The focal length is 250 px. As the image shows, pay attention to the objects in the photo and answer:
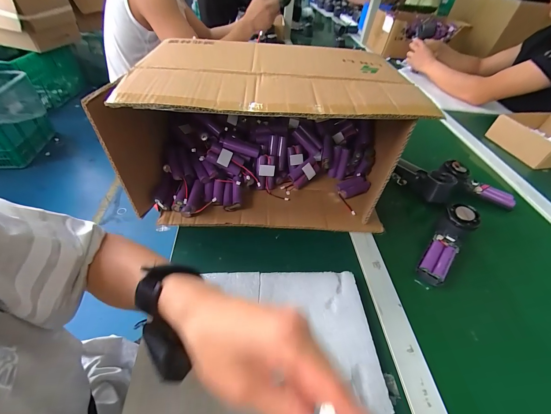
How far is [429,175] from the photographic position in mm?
524

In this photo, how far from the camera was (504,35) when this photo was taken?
1517 millimetres

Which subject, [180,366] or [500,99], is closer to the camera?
[180,366]

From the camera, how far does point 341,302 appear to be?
13.83 inches

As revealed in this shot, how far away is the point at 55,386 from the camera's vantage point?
9.53 inches

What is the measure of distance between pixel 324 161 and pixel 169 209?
308 mm

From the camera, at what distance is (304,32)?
151.9 centimetres

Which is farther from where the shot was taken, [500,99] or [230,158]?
[500,99]

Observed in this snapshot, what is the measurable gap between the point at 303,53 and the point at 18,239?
504 mm

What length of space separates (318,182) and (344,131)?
125 millimetres

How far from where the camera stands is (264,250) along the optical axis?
0.41 m

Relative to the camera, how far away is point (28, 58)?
182.6cm

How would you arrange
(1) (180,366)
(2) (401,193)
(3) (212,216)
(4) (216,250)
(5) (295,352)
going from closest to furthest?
(5) (295,352) → (1) (180,366) → (4) (216,250) → (3) (212,216) → (2) (401,193)

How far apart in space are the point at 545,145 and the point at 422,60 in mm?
528

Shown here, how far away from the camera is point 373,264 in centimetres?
41.0

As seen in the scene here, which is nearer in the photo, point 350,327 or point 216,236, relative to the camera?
point 350,327

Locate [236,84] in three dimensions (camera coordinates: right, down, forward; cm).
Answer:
(-5.8, -18.3, 37.7)

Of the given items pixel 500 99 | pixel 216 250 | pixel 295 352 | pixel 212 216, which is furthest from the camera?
pixel 500 99

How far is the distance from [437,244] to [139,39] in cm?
100.0

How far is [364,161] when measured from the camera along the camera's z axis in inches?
20.23

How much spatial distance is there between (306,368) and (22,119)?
2.21 metres

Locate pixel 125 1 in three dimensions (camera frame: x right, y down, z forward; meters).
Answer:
(-0.439, -0.603, 0.742)

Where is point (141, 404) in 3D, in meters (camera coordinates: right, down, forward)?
(-0.134, 0.198, 0.255)
